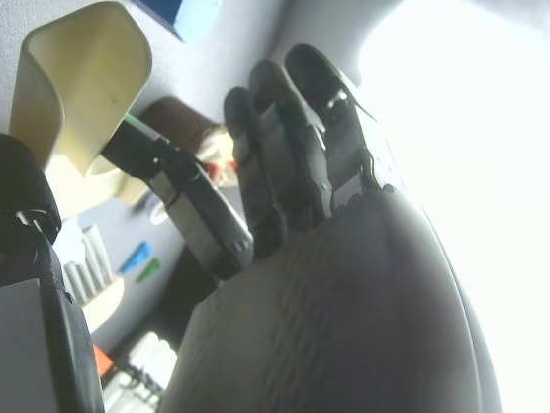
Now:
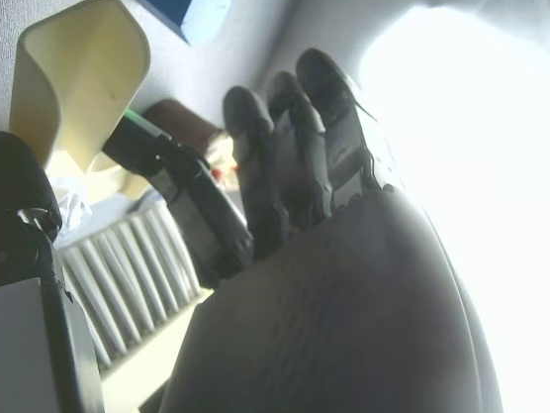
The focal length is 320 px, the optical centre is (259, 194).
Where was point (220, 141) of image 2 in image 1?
[217, 135]
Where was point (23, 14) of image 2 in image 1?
[22, 19]
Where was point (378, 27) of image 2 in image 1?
[375, 17]
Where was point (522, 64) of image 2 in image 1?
[521, 49]
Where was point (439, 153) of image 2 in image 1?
[441, 141]
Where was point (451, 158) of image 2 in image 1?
[453, 146]
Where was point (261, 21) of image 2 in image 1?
[258, 16]
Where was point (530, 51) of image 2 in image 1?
[528, 34]
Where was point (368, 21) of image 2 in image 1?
[365, 11]
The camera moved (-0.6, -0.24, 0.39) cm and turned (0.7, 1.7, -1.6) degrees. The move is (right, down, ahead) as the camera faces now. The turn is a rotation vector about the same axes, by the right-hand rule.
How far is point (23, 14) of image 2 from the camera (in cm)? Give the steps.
Same point in image 1: (22, 19)
Lens distortion: small
Without the rotation = (22, 19) rotated by (-0.7, -1.7, 1.6) degrees = (14, 13)
Shift in x = 14 − 23 = -9 px, too small to triangulate
Depth by eye ≈ 11.3 cm
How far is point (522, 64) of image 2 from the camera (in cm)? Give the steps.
Same point in image 1: (521, 49)
Lens distortion: small
Without the rotation = (521, 49) rotated by (-0.7, -1.7, 1.6) degrees = (508, 64)
Shift in x = 508 − 522 = -14 px
Pixels from centre = 508 − 259 = 249 px
Depth = (focal length × move right − pixels from centre × move ahead) / shift = (320 × (-0.6) − 249 × 0.39) / (-14) = (-192 − 97.11) / (-14) = -289.11 / (-14) = 20.7 cm
